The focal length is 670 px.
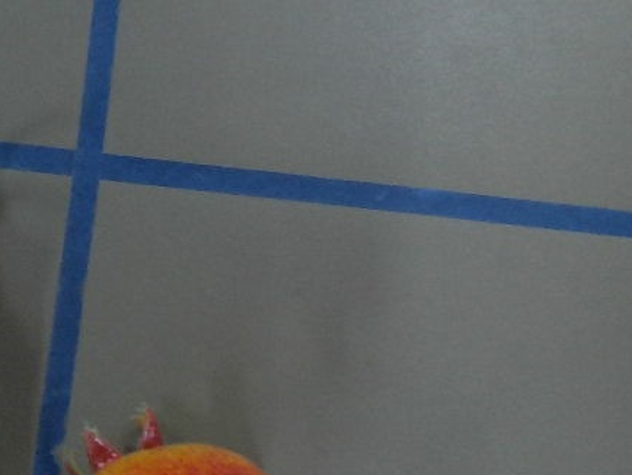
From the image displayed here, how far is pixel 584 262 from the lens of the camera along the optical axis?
25.7 cm

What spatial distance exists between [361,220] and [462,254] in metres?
0.039

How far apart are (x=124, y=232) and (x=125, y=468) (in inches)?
3.55

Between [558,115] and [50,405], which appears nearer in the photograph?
[50,405]

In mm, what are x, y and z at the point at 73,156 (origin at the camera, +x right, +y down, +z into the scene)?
(-90, -30, 244)

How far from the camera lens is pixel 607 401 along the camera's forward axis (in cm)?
25.3

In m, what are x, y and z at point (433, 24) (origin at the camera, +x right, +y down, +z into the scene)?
(0.045, -0.082, 0.262)

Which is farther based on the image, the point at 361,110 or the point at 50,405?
the point at 361,110

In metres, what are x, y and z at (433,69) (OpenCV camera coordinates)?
(0.044, -0.064, 0.260)

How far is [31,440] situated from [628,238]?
231 millimetres

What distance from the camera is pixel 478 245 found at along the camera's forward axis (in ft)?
0.835

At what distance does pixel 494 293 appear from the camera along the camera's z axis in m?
0.253

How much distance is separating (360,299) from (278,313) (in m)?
0.030

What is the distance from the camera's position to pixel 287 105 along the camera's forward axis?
0.254m

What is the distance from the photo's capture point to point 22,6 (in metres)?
0.248

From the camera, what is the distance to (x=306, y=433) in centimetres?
24.1

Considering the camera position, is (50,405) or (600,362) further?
(600,362)

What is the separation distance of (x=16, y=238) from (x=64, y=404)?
0.063 meters

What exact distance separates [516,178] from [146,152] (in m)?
0.139

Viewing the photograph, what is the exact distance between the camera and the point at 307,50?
257 mm

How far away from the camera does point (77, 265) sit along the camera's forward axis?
24.0 cm
